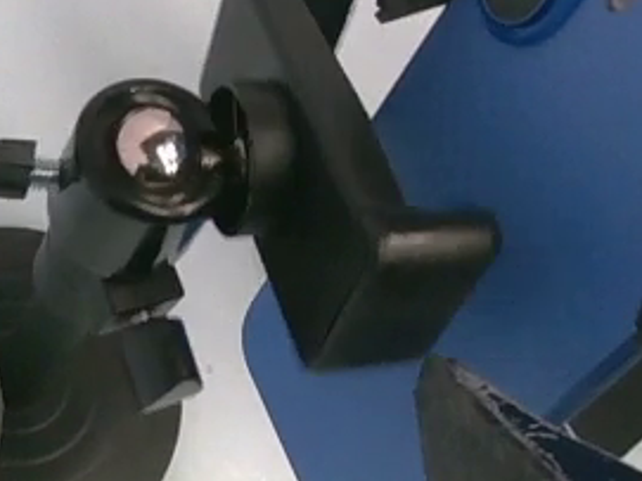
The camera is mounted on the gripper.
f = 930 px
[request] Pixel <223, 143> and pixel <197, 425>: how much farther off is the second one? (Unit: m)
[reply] 0.162 meters
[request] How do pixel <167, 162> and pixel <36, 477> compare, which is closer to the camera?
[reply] pixel <167, 162>
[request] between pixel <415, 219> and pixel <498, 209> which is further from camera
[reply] pixel <498, 209>
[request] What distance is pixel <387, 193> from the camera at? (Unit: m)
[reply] 0.143 meters
